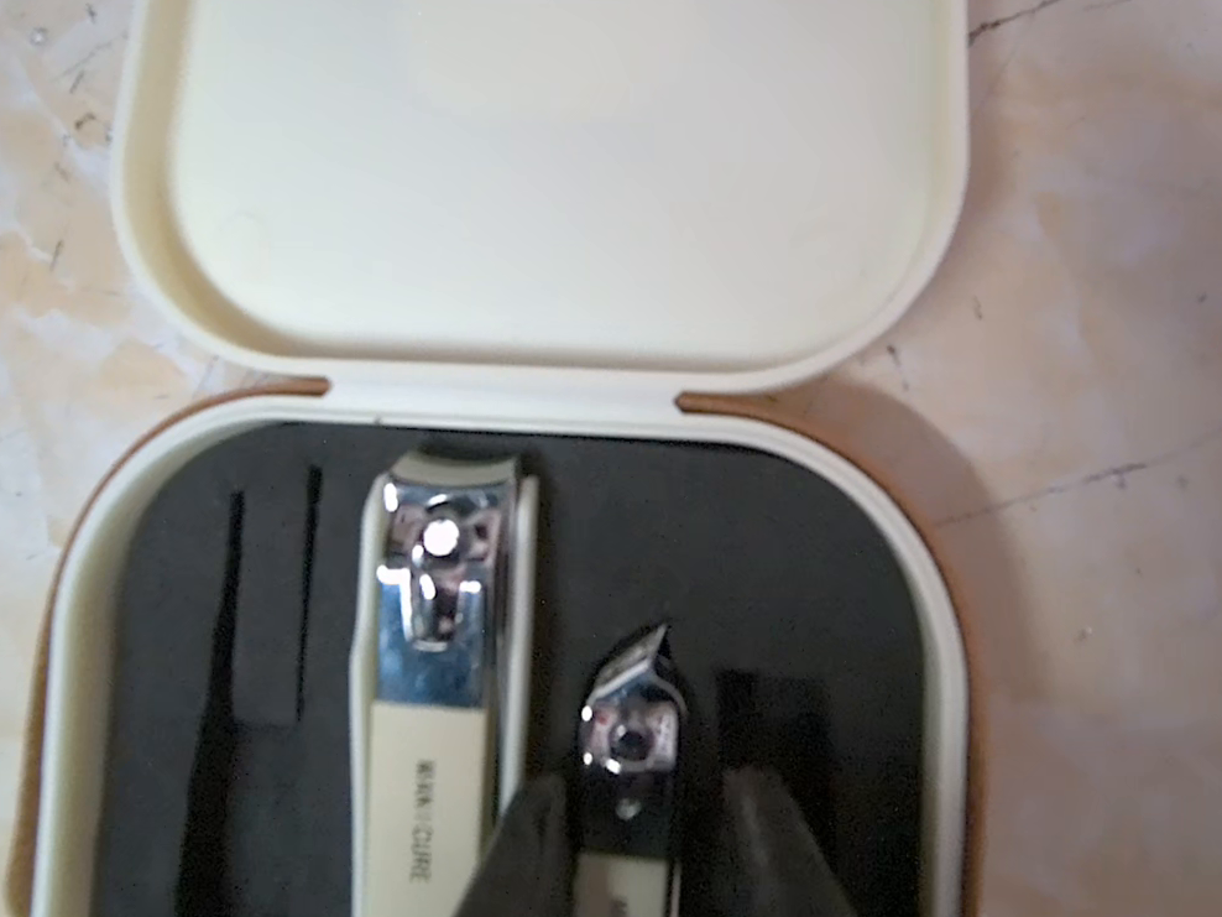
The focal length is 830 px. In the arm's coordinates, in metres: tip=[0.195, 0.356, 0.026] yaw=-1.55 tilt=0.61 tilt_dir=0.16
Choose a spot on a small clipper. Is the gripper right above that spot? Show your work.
Small clipper: at (631, 733)
Spot straight below the gripper: (638, 835)
Error right in the picture ≈ -0.001 m
Error up in the picture ≈ 0.012 m
Picture right, in the arm's axes = (cos(yaw), sin(yaw)) = (cos(-1.55), sin(-1.55)) = (0.021, -1.000)
Picture up, in the arm's axes = (-sin(yaw), cos(yaw)) = (1.000, 0.021)
Move = error right · picture right + error up · picture up = -0.001 · (0.021, -1.000) + 0.012 · (1.000, 0.021) = (0.012, 0.001) m
New position = tip + move = (0.195, 0.356) + (0.012, 0.001) = (0.207, 0.357) m
Length of the move = √(0.012² + 0.001²) = 0.012 m
Lined up (within 0.02 m)? 0.012 < 0.02, so yes
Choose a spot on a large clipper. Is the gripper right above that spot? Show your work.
Large clipper: at (439, 678)
Spot straight below the gripper: (638, 835)
Error right in the picture ≈ -0.026 m
Error up in the picture ≈ 0.018 m
Picture right, in the arm's axes = (cos(yaw), sin(yaw)) = (cos(-1.55), sin(-1.55)) = (0.021, -1.000)
Picture up, in the arm's axes = (-sin(yaw), cos(yaw)) = (1.000, 0.021)
Move = error right · picture right + error up · picture up = -0.026 · (0.021, -1.000) + 0.018 · (1.000, 0.021) = (0.017, 0.026) m
New position = tip + move = (0.195, 0.356) + (0.017, 0.026) = (0.212, 0.382) m
Length of the move = √(0.017² + 0.026²) = 0.031 m
Lined up (within 0.02 m)? 0.031 ≥ 0.02, so no
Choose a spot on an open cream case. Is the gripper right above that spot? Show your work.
Open cream case: at (940, 678)
Spot straight below the gripper: (638, 835)
Error right in the picture ≈ 0.037 m
Error up in the picture ≈ 0.017 m
Picture right, in the arm's axes = (cos(yaw), sin(yaw)) = (cos(-1.55), sin(-1.55)) = (0.021, -1.000)
Picture up, in the arm's axes = (-sin(yaw), cos(yaw)) = (1.000, 0.021)
Move = error right · picture right + error up · picture up = 0.037 · (0.021, -1.000) + 0.017 · (1.000, 0.021) = (0.018, -0.037) m
New position = tip + move = (0.195, 0.356) + (0.018, -0.037) = (0.213, 0.319) m
Length of the move = √(0.018² + (-0.037)²) = 0.041 m
Lined up (within 0.02 m)? 0.041 ≥ 0.02, so no
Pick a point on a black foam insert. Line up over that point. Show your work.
Black foam insert: at (790, 548)
Spot straight below the gripper: (638, 835)
Error right in the picture ≈ 0.019 m
Error up in the picture ≈ 0.033 m
Picture right, in the arm's axes = (cos(yaw), sin(yaw)) = (cos(-1.55), sin(-1.55)) = (0.021, -1.000)
Picture up, in the arm's axes = (-sin(yaw), cos(yaw)) = (1.000, 0.021)
Move = error right · picture right + error up · picture up = 0.019 · (0.021, -1.000) + 0.033 · (1.000, 0.021) = (0.033, -0.018) m
New position = tip + move = (0.195, 0.356) + (0.033, -0.018) = (0.228, 0.338) m
Length of the move = √(0.033² + (-0.018)²) = 0.038 m
Lined up before the move (within 0.02 m)? 0.038 ≥ 0.02, so no
